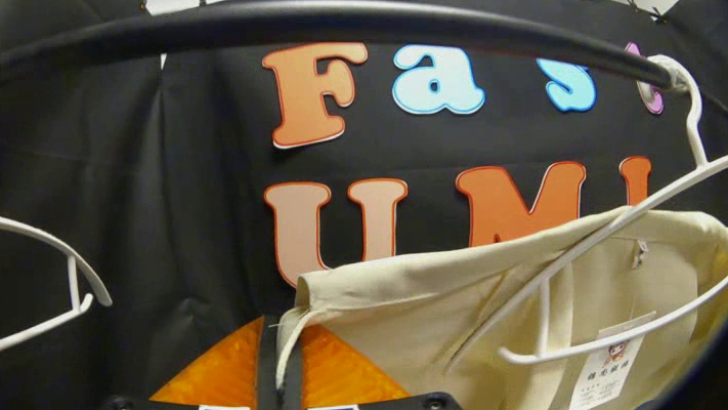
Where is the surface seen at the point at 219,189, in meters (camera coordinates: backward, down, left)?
(-0.811, -0.044, 0.383)

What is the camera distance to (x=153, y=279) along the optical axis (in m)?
0.657

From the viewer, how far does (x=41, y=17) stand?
10.61 inches

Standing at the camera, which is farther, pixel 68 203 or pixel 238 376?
pixel 68 203

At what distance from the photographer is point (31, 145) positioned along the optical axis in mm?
318

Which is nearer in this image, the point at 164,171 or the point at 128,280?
the point at 128,280

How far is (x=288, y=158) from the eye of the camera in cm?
78.7

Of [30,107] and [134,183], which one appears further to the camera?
[134,183]

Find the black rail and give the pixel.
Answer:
(280, 21)

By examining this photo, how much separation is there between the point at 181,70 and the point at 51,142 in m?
0.550

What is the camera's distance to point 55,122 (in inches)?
14.80

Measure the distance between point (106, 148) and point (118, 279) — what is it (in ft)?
1.104

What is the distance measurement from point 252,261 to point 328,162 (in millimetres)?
356

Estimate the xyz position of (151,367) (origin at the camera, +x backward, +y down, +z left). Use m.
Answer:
(-0.569, 0.467, 0.459)

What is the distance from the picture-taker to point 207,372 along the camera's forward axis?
87 mm

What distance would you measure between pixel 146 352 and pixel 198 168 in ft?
1.853

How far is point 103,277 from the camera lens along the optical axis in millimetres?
492

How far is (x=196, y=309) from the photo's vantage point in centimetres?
74.7
